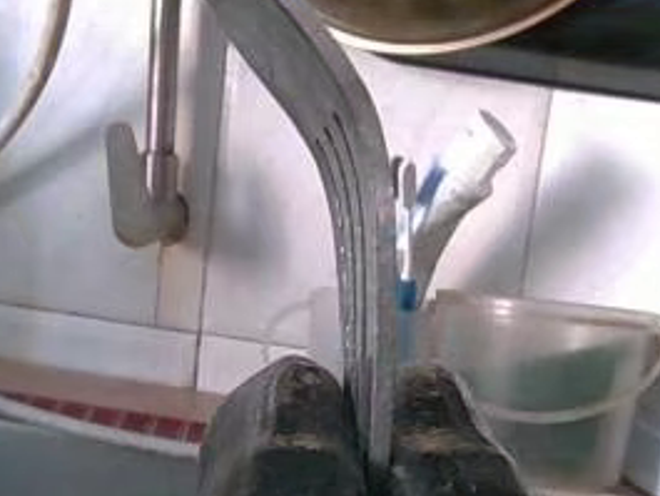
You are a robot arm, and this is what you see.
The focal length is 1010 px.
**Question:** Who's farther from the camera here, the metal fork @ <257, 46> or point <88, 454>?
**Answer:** Of the metal fork @ <257, 46> and point <88, 454>, the one farther from the camera is point <88, 454>.

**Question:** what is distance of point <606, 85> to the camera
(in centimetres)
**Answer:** Along the camera's viewing axis, point <606, 85> is 57.6 cm out.

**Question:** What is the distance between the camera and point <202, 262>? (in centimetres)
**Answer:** The range from the camera to point <202, 262> is 62.3 cm.

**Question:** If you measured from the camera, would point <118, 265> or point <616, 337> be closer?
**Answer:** Weighing point <118, 265> against point <616, 337> for camera distance, the nearer is point <616, 337>.

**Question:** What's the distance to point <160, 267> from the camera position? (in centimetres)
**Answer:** Looking through the camera, point <160, 267> is about 62.7 cm away.

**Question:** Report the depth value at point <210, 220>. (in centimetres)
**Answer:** The z-distance from the camera to point <210, 220> is 62.0 cm.

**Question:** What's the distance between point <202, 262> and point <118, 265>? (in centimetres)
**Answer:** From point <202, 262> to point <118, 265> it is 5.5 cm.

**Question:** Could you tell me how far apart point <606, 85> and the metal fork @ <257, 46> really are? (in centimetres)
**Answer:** Measured in 3D, the distance from point <606, 85> to the metal fork @ <257, 46> is 50.5 cm.

